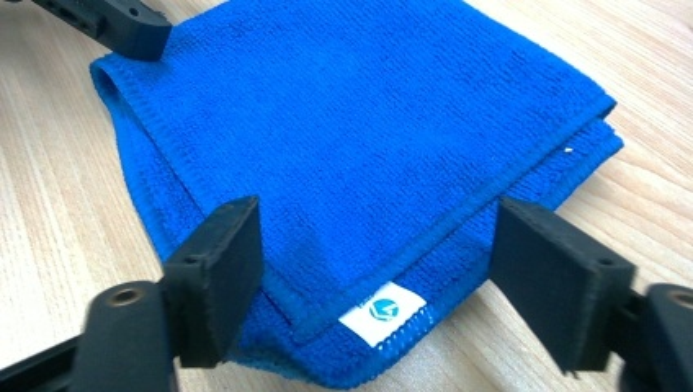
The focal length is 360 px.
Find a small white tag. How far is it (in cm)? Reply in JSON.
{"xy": [381, 314], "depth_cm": 10.0}
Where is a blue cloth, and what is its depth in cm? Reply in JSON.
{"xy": [378, 111], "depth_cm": 13.5}
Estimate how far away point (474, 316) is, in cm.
11.3
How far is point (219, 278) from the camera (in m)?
0.07
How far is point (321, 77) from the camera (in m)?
0.14
